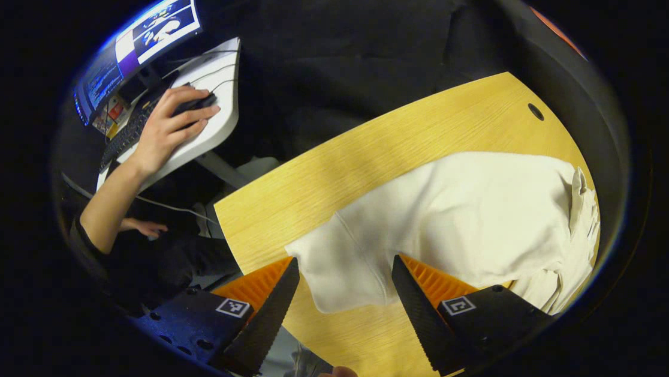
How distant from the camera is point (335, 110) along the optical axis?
2.513 ft

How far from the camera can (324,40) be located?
1.373 feet

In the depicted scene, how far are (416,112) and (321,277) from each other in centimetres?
24.2

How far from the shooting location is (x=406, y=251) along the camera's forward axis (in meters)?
0.157

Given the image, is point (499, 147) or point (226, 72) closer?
point (499, 147)

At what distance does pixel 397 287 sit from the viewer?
12.6cm

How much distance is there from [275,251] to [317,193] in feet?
0.252

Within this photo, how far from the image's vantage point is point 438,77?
52.4 cm

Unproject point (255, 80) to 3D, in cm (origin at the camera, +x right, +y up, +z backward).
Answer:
(-30.9, 45.6, -57.6)

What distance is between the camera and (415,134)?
20.3 cm

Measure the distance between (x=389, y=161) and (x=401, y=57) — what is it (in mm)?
563

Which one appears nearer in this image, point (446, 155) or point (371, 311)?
point (371, 311)

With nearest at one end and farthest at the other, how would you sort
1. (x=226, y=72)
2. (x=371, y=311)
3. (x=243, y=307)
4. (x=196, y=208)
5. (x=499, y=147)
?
(x=243, y=307)
(x=371, y=311)
(x=499, y=147)
(x=226, y=72)
(x=196, y=208)

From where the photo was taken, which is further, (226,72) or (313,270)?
(226,72)

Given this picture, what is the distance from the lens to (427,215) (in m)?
0.165

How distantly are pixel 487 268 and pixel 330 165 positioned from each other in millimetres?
210

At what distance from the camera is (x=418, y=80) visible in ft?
1.841

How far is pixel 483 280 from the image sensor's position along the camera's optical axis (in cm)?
13.0

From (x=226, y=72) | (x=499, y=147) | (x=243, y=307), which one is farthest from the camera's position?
(x=226, y=72)

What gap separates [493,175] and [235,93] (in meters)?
0.386

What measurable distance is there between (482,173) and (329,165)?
0.575ft

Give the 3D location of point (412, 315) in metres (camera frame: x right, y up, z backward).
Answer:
(0.045, -0.088, -0.084)

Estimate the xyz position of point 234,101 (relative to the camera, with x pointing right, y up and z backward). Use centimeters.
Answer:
(-15.1, 14.2, -22.8)
